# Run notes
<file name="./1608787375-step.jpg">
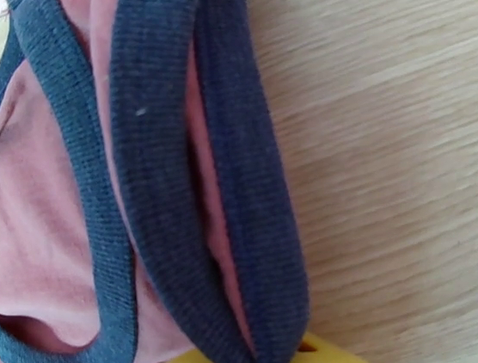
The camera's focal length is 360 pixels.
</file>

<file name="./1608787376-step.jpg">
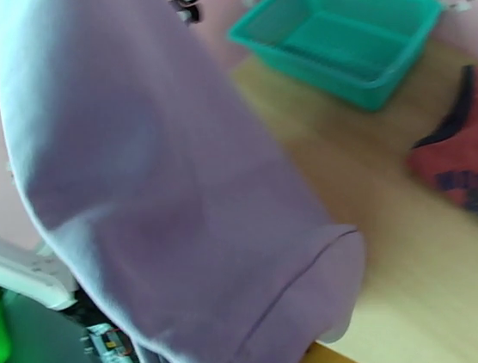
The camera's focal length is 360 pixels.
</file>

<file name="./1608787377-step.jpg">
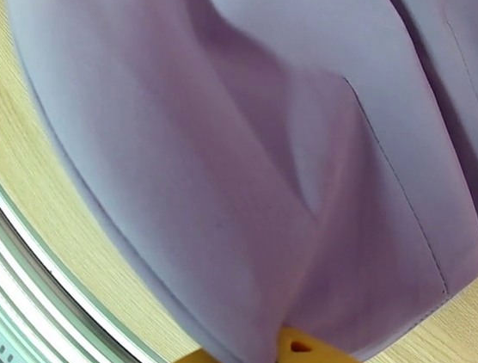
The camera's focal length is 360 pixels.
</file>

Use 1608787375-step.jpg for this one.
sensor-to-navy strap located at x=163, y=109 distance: 6.9cm.
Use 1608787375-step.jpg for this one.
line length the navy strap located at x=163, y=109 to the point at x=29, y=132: 6.2cm.
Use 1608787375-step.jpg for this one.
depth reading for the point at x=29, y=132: 10.1cm.
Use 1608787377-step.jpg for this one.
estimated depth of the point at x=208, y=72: 16.1cm.
